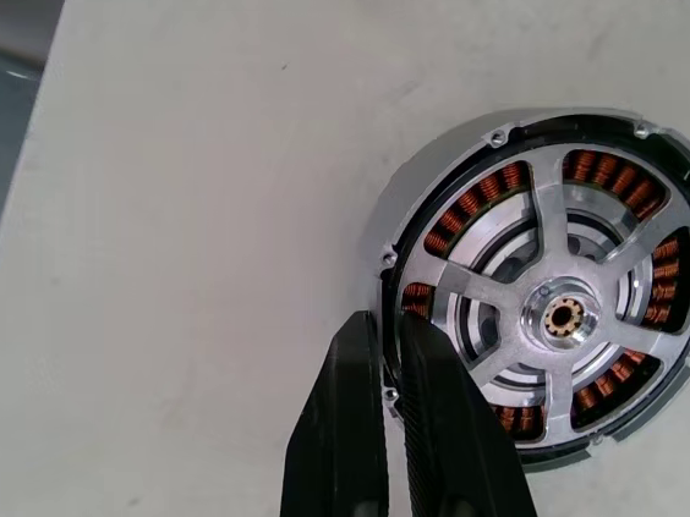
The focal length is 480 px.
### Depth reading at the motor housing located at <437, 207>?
About 100 millimetres.

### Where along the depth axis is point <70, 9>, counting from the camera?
Looks like 121 millimetres.

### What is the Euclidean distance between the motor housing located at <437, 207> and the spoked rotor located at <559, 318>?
Roughly 38 millimetres.

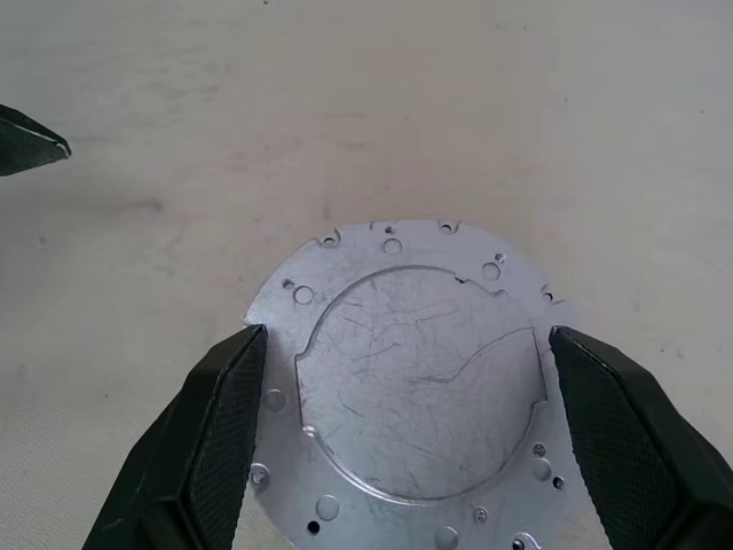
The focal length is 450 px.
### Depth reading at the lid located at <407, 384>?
About 99 millimetres.

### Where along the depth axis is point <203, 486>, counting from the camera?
Looks like 65 millimetres.

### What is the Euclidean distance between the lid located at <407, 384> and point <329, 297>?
Roughly 27 millimetres.

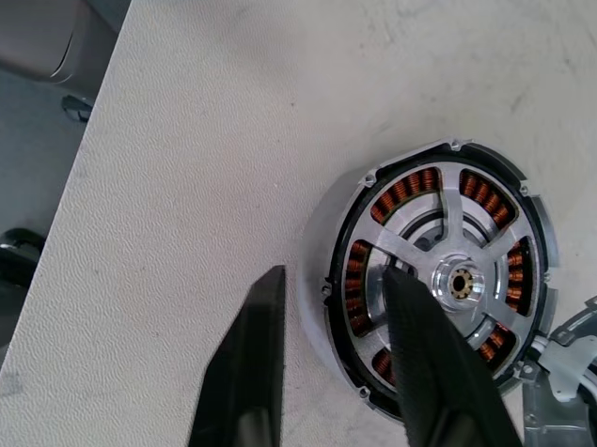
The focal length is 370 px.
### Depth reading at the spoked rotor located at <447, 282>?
About 105 millimetres.

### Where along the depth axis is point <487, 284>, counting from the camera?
Looks like 112 millimetres.

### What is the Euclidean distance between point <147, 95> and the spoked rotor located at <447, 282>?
Roughly 109 millimetres.

